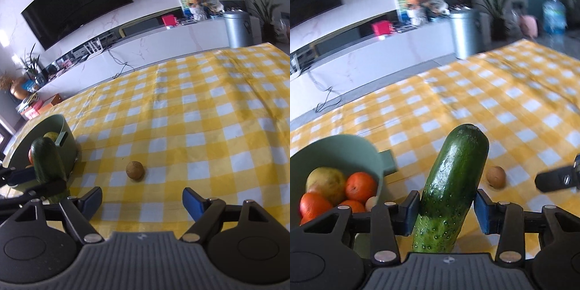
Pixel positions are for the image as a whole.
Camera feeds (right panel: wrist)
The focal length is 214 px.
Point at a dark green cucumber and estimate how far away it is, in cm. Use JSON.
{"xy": [455, 185], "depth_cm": 12.9}
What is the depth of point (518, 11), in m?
1.981
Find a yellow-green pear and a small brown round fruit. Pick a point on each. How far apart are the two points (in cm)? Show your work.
Yellow-green pear: at (326, 183), depth ≈ 24.4 cm
Small brown round fruit: at (496, 177), depth ≈ 26.1 cm
Difference across the image ≈ 22.0 cm
Depth difference = 26.1 − 24.4 = 1.7 cm
Straight-line distance = √(difference across the image² + depth difference²) = √(22.0² + 1.7²) = 22.1 cm
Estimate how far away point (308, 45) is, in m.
1.383
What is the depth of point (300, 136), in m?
0.444
